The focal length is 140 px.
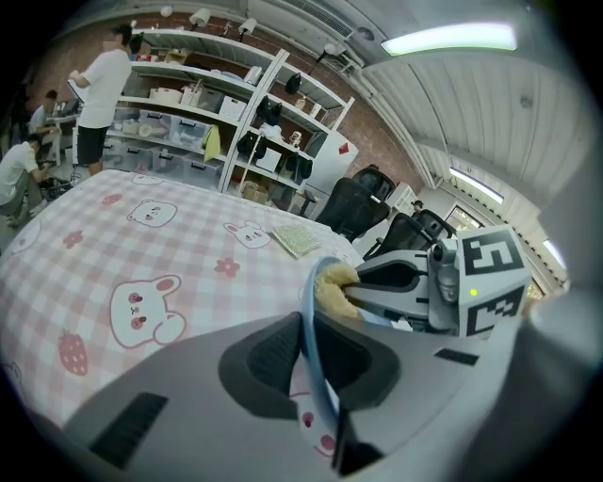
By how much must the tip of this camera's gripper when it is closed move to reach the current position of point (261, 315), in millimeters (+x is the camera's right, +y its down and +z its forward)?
(-56, 37, 48)

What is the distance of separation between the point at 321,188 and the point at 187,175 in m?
1.806

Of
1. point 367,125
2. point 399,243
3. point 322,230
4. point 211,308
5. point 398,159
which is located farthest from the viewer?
point 398,159

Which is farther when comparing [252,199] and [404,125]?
[404,125]

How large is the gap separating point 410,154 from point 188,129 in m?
4.107

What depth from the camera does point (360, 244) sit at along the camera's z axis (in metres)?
3.194

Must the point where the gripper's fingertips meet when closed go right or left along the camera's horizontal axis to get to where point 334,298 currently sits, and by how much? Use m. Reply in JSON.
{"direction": "right", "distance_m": 0.025}

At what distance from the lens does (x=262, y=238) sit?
0.909ft

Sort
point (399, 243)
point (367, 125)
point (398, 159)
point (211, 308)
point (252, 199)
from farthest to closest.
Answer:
point (398, 159) > point (367, 125) > point (252, 199) > point (399, 243) > point (211, 308)

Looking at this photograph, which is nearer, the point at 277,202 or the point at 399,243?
the point at 399,243

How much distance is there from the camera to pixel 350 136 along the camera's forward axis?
7.017 feet

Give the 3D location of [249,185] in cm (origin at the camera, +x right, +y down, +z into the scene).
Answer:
(-71.7, -77.6, 182.9)

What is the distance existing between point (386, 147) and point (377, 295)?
351.8 cm

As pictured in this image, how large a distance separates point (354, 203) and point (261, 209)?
733 millimetres

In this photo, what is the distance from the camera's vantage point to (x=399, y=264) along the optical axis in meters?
0.151

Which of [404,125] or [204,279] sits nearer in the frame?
[204,279]

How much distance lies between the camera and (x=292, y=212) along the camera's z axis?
1403 millimetres

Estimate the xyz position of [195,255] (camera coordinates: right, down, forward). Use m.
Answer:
(-0.147, 0.019, 0.171)

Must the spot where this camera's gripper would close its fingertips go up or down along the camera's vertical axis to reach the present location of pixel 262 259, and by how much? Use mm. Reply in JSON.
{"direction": "up", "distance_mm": 24}

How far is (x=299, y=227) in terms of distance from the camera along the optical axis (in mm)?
365

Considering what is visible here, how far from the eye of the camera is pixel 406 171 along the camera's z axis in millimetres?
2921

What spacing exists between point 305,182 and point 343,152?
2.280 ft

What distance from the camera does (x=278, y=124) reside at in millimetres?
1710

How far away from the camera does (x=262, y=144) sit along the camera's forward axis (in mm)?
1396

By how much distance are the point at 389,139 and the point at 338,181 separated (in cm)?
278.3

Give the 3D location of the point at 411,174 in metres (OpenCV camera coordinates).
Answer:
(2.936, -1.795, 3.017)

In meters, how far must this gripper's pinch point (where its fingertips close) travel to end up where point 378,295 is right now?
0.076
